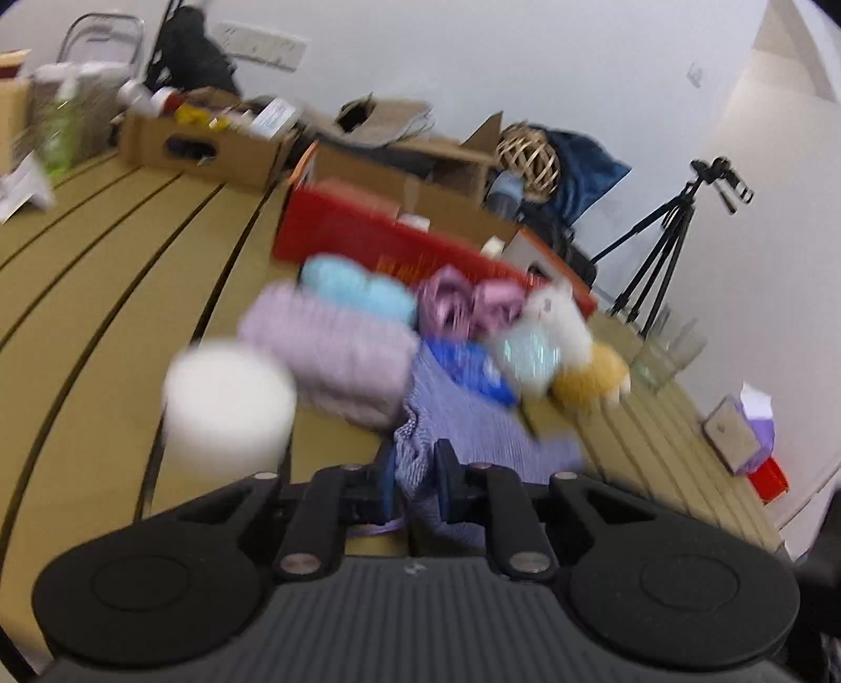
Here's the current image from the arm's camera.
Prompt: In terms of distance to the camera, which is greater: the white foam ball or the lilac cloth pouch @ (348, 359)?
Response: I'd go with the lilac cloth pouch.

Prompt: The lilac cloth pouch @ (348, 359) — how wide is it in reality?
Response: The lilac cloth pouch @ (348, 359): about 5.2 centimeters.

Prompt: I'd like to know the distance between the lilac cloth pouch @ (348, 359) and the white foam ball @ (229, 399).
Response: About 6.3 centimeters.

